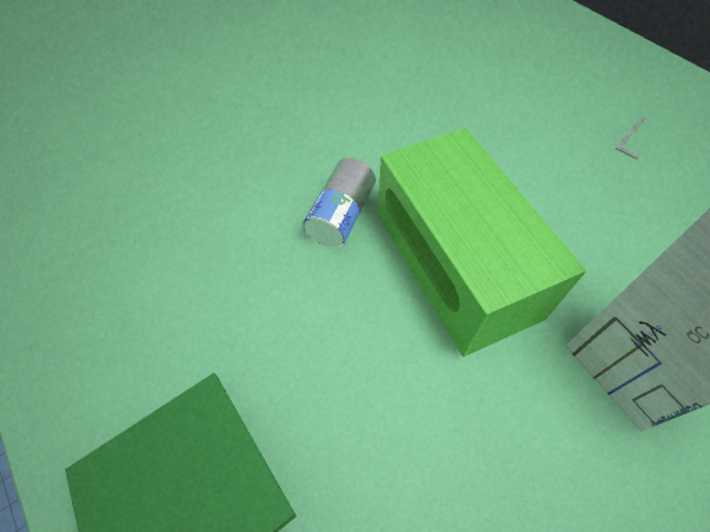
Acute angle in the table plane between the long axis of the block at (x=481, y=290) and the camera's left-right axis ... 66 deg
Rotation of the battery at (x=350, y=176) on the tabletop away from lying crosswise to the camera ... 68 deg
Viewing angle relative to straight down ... 32 deg
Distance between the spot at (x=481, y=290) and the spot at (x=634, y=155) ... 23.9 cm
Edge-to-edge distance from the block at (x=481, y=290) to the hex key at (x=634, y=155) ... 15.2 cm
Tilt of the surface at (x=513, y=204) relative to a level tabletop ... 0 deg
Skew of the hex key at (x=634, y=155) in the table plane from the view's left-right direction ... 48 deg
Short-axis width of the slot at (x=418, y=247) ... 2.7 cm
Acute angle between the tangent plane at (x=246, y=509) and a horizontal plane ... 14 deg
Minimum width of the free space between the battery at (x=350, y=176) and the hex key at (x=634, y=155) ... 21.2 cm
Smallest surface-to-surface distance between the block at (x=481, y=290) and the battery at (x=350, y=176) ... 0.9 cm
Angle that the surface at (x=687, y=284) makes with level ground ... 90 deg
